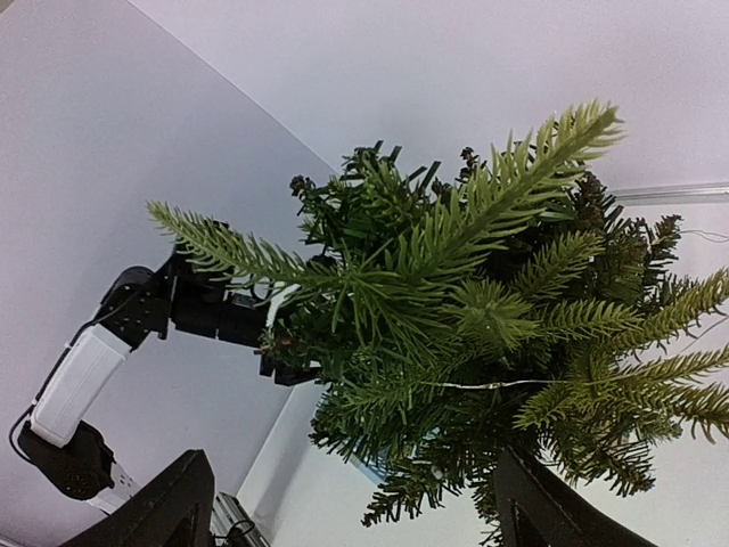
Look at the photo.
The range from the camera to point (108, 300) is 34.0 centimetres.
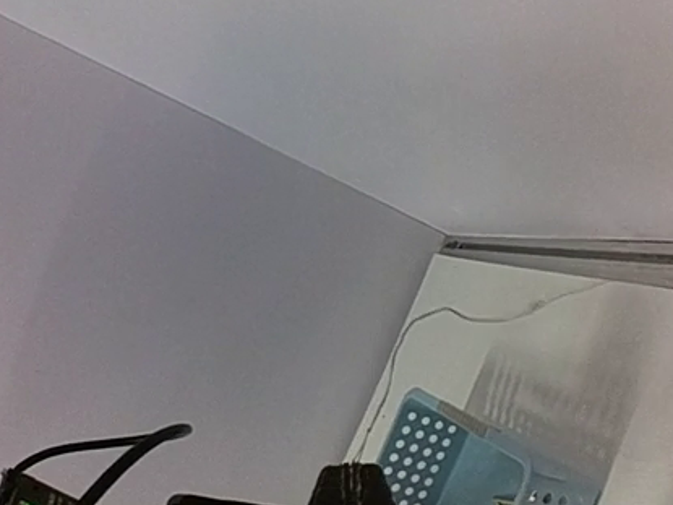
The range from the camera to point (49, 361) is 67.5 centimetres.
